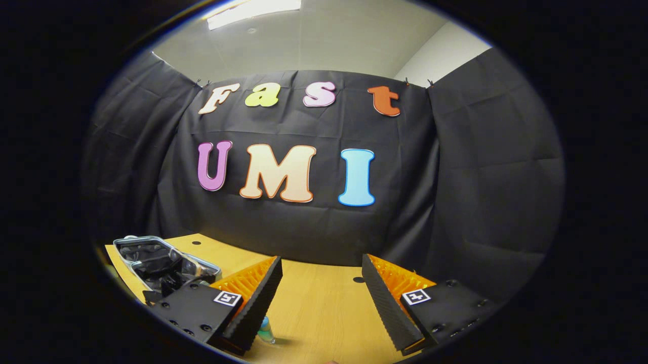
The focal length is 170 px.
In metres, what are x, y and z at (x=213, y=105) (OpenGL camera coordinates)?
(-0.808, 0.672, -0.836)

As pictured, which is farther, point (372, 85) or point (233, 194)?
point (372, 85)

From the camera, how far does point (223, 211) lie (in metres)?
0.755

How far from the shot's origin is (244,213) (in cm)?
75.8

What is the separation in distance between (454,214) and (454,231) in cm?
10.0

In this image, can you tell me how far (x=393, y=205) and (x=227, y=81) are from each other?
162.2 centimetres

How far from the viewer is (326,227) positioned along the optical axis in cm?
74.8

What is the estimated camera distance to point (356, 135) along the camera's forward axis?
2.665 feet

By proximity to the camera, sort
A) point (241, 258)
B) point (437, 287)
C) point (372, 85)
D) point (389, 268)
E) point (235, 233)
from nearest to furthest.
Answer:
point (437, 287), point (389, 268), point (241, 258), point (235, 233), point (372, 85)

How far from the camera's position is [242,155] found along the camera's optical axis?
781 mm

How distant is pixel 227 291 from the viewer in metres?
0.072

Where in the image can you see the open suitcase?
(157, 258)

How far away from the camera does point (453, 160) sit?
0.664 m

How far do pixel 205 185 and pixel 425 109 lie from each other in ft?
4.884

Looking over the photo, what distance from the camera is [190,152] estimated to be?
2.531 feet

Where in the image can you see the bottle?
[265,331]

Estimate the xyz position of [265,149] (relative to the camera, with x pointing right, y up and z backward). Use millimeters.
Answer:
(-307, 218, -789)

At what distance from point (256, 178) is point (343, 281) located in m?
0.690

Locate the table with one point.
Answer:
(318,313)

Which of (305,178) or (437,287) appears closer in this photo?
(437,287)
